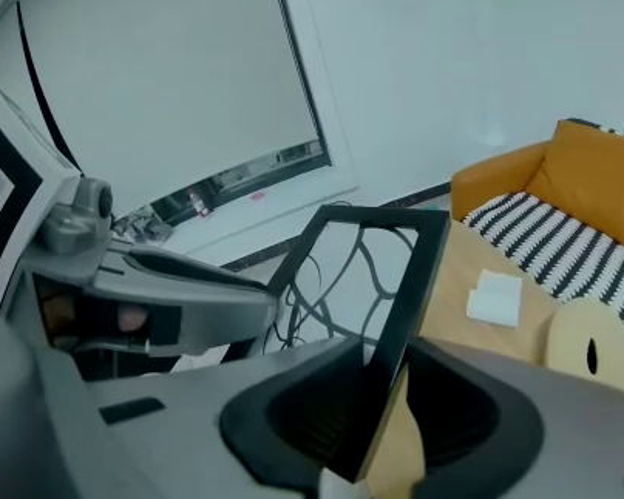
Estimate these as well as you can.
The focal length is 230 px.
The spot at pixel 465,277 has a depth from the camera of 481 mm.
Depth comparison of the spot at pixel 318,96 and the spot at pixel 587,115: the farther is the spot at pixel 318,96.
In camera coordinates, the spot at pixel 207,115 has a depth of 1257 mm.
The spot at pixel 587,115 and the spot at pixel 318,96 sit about 1329 mm from each other.
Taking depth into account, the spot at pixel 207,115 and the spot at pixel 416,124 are 1245 mm apart.
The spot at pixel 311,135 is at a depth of 1343 mm.
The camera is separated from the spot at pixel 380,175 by 1375 mm.
